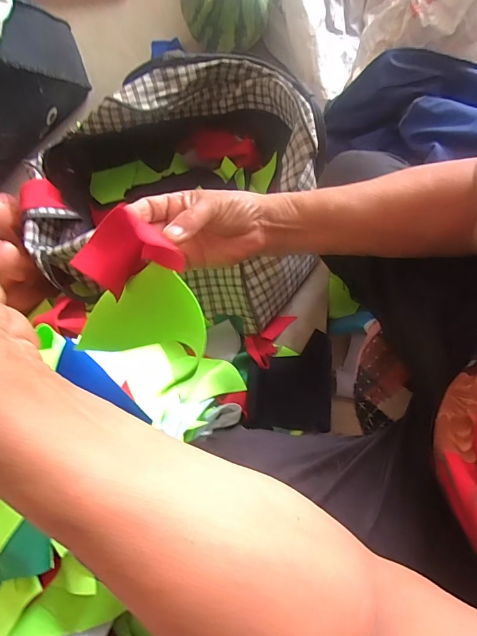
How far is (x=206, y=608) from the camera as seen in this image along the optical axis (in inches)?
5.43

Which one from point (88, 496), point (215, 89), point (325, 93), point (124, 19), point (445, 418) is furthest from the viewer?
point (124, 19)

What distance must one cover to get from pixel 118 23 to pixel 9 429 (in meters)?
0.990

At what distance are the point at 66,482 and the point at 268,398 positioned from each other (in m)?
0.515

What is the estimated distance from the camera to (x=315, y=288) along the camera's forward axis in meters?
0.708

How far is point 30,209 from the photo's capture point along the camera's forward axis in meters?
0.566

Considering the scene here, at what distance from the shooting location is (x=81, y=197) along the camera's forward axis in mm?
691

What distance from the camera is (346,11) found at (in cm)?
82.0

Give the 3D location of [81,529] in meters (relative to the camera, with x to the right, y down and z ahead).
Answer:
(-0.056, 0.075, 0.135)

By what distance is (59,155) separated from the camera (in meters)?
0.650

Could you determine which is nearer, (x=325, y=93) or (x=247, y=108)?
(x=247, y=108)

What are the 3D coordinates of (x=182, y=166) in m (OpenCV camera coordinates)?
(-0.107, -0.288, 0.726)

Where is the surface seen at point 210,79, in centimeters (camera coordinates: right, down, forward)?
(-4.4, -37.9, 60.5)

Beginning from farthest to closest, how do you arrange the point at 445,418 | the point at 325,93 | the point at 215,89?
1. the point at 325,93
2. the point at 215,89
3. the point at 445,418

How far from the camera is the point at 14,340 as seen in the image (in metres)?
0.153

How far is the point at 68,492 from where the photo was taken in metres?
0.133

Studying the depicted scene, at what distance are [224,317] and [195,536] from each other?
1.653ft

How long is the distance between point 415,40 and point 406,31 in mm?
21

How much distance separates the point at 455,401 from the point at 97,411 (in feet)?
0.955

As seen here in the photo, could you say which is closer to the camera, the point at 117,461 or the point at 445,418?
the point at 117,461

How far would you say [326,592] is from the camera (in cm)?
15.7

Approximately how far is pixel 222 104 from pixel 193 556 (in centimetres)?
66.8

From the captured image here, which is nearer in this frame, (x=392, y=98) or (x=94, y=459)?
(x=94, y=459)
